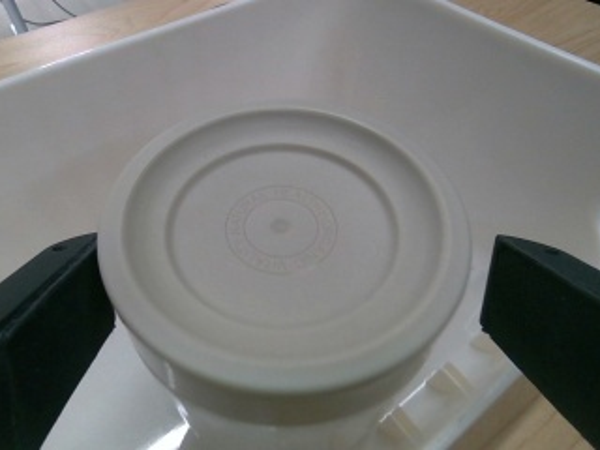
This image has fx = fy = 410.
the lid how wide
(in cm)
7.0
